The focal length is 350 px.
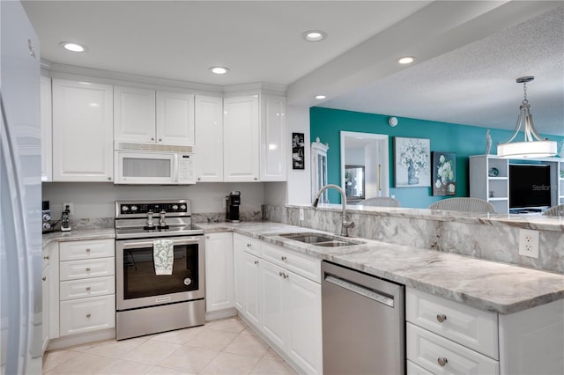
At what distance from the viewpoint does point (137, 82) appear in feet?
10.9

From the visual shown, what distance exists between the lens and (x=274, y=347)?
266 centimetres

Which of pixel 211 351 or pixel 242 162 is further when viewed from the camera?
pixel 242 162

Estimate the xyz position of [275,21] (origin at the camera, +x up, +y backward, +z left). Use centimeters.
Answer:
(108, -228, 4)

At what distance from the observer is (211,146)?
11.9ft

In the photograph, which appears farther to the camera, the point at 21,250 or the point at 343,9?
the point at 343,9

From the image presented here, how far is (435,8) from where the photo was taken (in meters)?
2.00

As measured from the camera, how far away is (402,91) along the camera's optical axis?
13.5 ft

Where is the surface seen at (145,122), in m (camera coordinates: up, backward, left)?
(0.62, -3.35, 1.30)

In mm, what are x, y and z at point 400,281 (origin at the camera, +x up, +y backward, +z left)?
(-390, -1462, -493)

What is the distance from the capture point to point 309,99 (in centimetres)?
354

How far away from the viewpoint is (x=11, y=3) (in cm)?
93

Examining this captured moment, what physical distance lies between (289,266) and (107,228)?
205 centimetres

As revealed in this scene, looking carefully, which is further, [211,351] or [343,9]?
[211,351]

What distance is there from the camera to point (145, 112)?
132 inches

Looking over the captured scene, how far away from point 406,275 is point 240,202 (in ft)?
8.64

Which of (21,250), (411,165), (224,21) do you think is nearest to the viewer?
(21,250)

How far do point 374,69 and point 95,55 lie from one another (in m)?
2.19

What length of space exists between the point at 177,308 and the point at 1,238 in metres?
2.48

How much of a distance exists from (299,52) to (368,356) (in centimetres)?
220

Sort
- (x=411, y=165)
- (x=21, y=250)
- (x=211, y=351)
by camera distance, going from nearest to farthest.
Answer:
(x=21, y=250) < (x=211, y=351) < (x=411, y=165)

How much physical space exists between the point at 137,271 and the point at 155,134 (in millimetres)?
1294

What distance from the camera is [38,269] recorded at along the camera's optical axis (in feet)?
3.64
